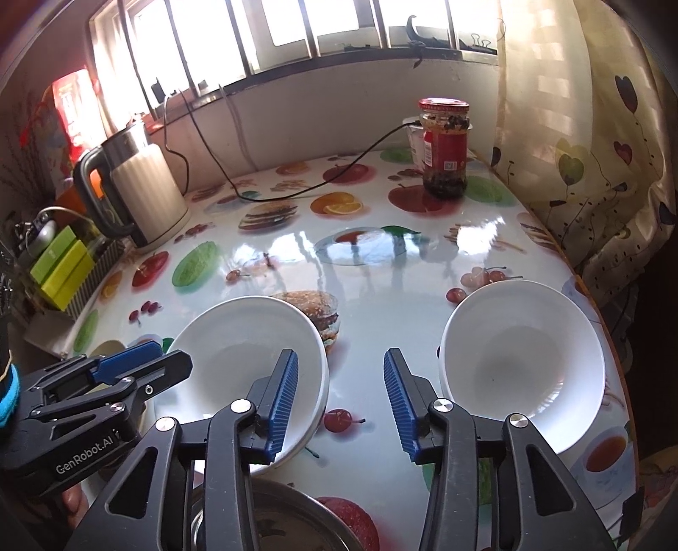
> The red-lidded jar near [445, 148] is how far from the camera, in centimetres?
27.1
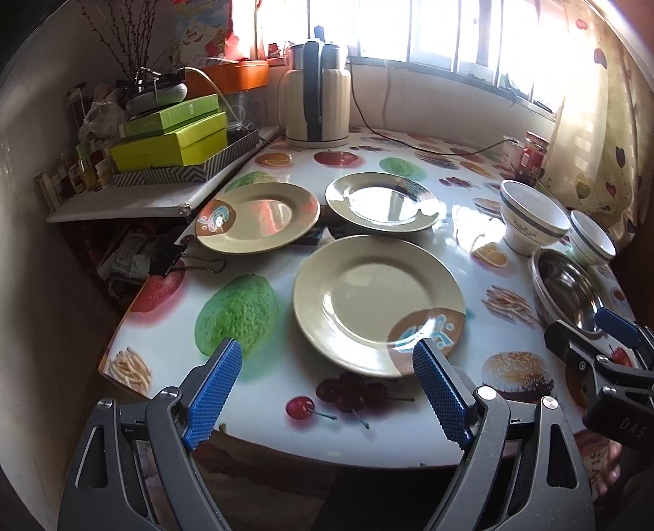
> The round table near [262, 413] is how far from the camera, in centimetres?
14.7
